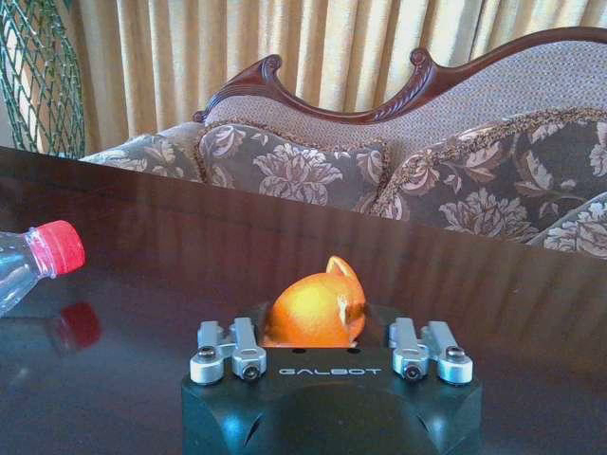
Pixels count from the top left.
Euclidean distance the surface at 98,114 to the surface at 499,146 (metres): 2.28
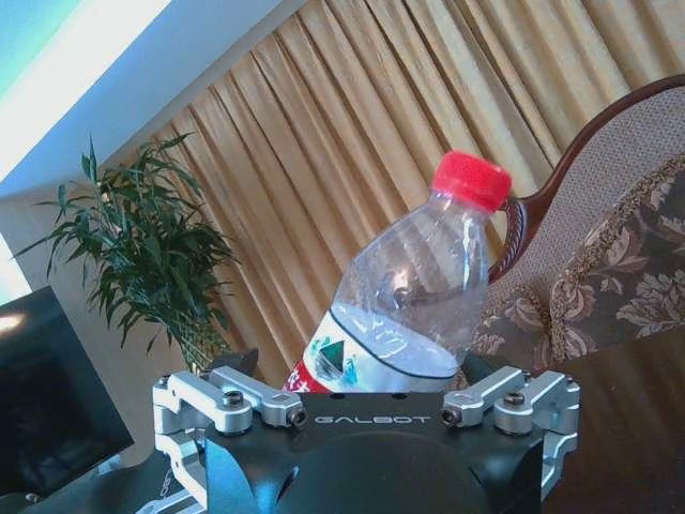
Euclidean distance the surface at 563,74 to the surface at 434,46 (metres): 0.61
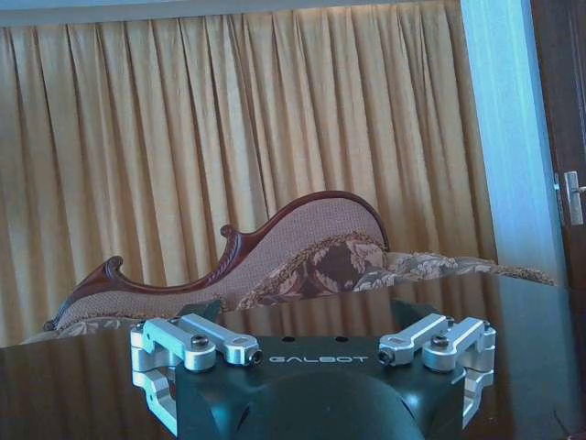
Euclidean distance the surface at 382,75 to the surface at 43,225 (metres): 2.41
